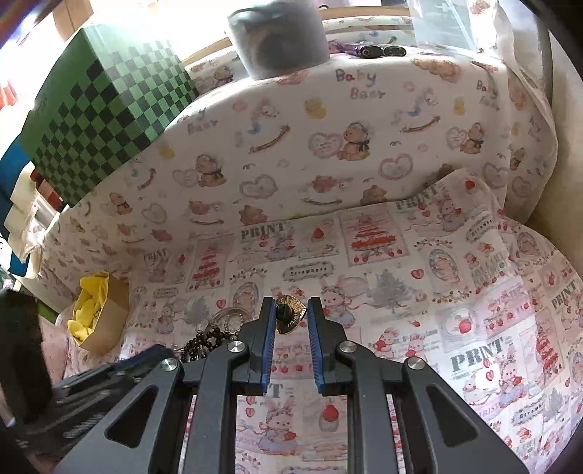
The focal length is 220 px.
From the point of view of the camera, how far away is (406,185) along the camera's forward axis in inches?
7.99

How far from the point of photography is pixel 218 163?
0.18 m

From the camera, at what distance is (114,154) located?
13.5cm

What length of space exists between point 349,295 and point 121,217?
0.28 metres

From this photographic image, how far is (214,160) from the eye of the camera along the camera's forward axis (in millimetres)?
180

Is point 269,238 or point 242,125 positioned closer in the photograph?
point 242,125

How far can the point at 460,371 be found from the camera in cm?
10.3

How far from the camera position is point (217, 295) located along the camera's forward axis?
208 millimetres

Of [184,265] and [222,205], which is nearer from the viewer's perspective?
[222,205]

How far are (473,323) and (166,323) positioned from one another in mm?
283

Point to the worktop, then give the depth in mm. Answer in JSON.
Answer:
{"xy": [401, 153], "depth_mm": 174}

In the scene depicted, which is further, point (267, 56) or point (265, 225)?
point (265, 225)

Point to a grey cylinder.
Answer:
[279,40]

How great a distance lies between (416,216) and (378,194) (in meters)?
0.05

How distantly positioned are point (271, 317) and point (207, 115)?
0.15 meters

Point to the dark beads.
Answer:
[208,339]

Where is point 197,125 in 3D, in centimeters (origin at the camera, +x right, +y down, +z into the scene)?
(-7.6, -9.8, 15.1)

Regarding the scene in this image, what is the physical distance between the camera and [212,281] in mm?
223

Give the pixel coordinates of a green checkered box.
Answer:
(109,109)

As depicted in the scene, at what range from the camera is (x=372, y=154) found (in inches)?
7.03

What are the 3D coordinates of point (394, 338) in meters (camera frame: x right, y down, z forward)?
(0.073, 0.066, 0.138)
